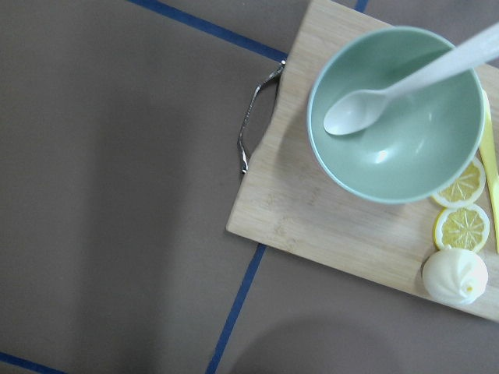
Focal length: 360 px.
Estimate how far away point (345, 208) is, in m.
0.36
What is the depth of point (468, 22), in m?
0.35
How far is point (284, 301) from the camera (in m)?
0.38
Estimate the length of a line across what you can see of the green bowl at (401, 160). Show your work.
True span ≈ 13.5 cm
Opposite edges: (342, 50), (449, 183)
Span in pixels = √((449 − 342)² + (183 − 50)²) = 171 px
